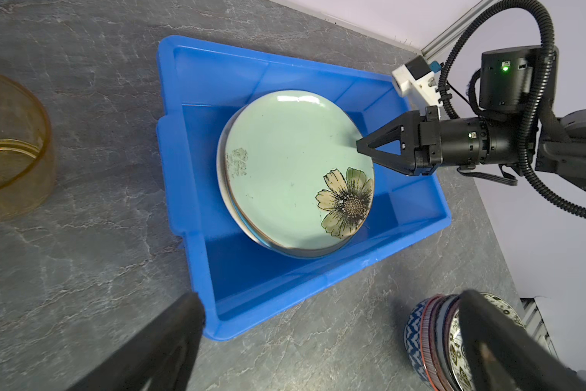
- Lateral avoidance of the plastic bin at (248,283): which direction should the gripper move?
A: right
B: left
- A: right
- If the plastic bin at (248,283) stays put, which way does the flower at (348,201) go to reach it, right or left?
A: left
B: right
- A: left
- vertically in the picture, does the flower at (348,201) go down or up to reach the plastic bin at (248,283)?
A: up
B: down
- B: down
